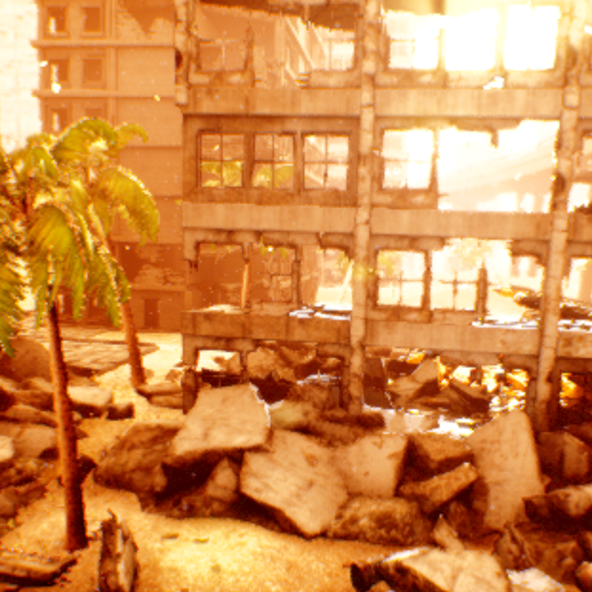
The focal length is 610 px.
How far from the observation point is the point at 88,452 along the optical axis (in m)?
17.8

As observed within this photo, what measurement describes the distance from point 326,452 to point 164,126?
31229 mm

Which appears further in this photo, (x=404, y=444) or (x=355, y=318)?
(x=355, y=318)

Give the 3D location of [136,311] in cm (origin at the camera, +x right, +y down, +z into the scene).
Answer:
(-1084, 120, 4244)

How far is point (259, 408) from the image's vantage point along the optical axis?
15743 millimetres

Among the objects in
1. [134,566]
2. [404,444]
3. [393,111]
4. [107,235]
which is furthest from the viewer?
[107,235]

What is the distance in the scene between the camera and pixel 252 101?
1655 cm

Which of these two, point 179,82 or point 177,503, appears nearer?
point 177,503

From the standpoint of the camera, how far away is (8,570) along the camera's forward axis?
33.6 feet

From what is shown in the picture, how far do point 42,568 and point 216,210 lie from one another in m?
9.85

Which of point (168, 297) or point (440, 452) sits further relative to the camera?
point (168, 297)

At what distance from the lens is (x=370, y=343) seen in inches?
648

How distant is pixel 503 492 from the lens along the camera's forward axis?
13.4 metres

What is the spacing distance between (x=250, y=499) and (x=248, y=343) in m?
5.15

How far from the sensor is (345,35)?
79.1 metres

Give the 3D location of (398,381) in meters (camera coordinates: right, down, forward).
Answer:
(3.81, 3.19, 21.92)

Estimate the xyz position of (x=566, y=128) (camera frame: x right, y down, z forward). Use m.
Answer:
(6.74, -4.11, 15.05)

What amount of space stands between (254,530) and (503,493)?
567cm

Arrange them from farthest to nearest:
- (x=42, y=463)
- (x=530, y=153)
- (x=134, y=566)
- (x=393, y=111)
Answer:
(x=530, y=153), (x=42, y=463), (x=393, y=111), (x=134, y=566)

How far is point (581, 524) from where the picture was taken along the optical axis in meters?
12.0

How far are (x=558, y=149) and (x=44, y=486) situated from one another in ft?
51.5

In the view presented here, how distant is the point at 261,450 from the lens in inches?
568

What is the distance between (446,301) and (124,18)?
50116 millimetres
